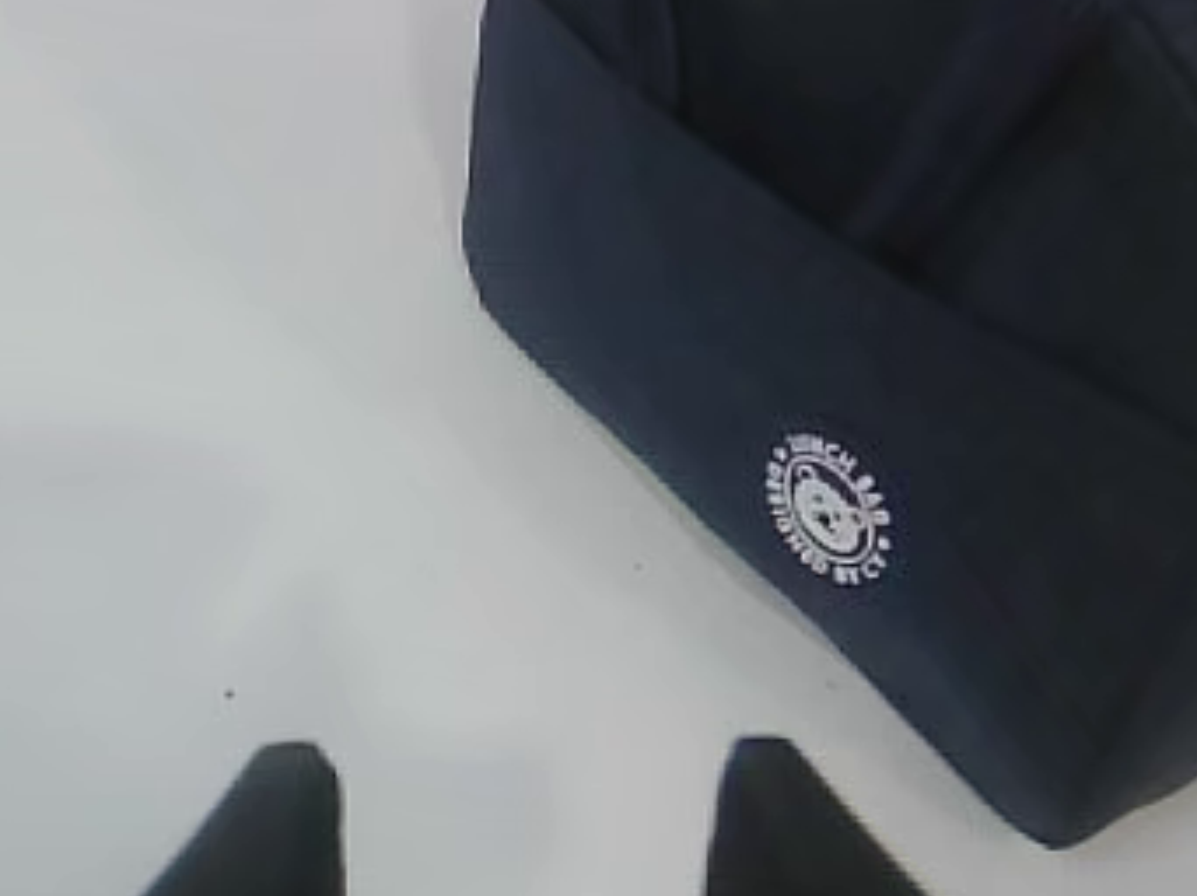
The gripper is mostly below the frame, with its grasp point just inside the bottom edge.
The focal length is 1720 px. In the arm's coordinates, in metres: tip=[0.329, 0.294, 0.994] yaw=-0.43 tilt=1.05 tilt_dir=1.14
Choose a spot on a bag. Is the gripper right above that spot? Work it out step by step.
Bag: pixel (1016, 222)
Spot straight below the gripper: below the picture
Offset right in the picture ≈ 0.090 m
Offset up in the picture ≈ 0.168 m
Picture right, in the arm's axes = (cos(yaw), sin(yaw)) = (cos(-0.43), sin(-0.43)) = (0.909, -0.417)
Picture up, in the arm's axes = (-sin(yaw), cos(yaw)) = (0.417, 0.909)
Move = offset right * picture right + offset up * picture up = 0.090 * (0.909, -0.417) + 0.168 * (0.417, 0.909) = (0.152, 0.115) m
Target = tip + move = (0.329, 0.294) + (0.152, 0.115) = (0.481, 0.409) m
Distance to move = sqrt(0.152^2 + 0.115^2) = 0.191 m
Lined up (within 0.02 m)? 0.191 >= 0.02, so no
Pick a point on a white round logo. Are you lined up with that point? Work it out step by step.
White round logo: pixel (831, 509)
Spot straight below the gripper: below the picture
Offset right in the picture ≈ 0.069 m
Offset up in the picture ≈ 0.164 m
Picture right, in the arm's axes = (cos(yaw), sin(yaw)) = (cos(-0.43), sin(-0.43)) = (0.909, -0.417)
Picture up, in the arm's axes = (-sin(yaw), cos(yaw)) = (0.417, 0.909)
Move = offset right * picture right + offset up * picture up = 0.069 * (0.909, -0.417) + 0.164 * (0.417, 0.909) = (0.131, 0.120) m
Target = tip + move = (0.329, 0.294) + (0.131, 0.120) = (0.460, 0.414) m
Distance to move = sqrt(0.131^2 + 0.120^2) = 0.178 m
Lined up (within 0.02 m)? 0.178 >= 0.02, so no
